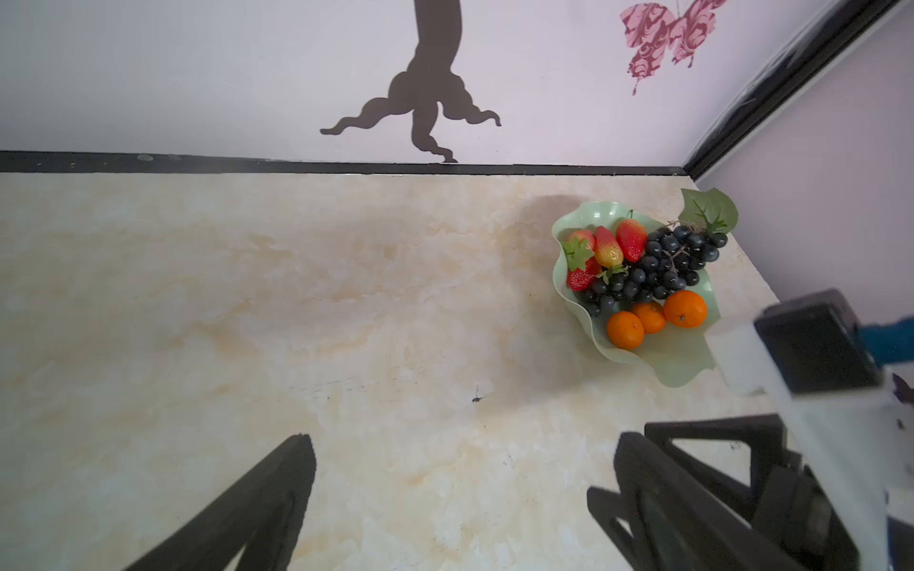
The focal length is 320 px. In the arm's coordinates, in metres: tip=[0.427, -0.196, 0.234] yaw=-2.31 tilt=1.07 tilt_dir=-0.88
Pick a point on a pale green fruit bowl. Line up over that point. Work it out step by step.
Pale green fruit bowl: at (561, 238)
Where the gripper would land: (394, 483)
Error right in the image ≈ 0.169 m
Error up in the image ≈ 0.235 m
Image right, in the arm's axes = (cos(yaw), sin(yaw)) = (cos(-2.31), sin(-2.31)) = (-0.674, -0.739)
Image up, in the arm's axes = (-sin(yaw), cos(yaw)) = (0.739, -0.674)
Move = error right × image right + error up × image up = 0.169 × (-0.674, -0.739) + 0.235 × (0.739, -0.674) = (0.060, -0.283) m
Goal = tip + move = (0.427, -0.196) + (0.060, -0.283) = (0.487, -0.479) m
Length of the move = √(0.060² + (-0.283)²) = 0.289 m
Lined up before the move (within 0.02 m)? 0.289 ≥ 0.02, so no
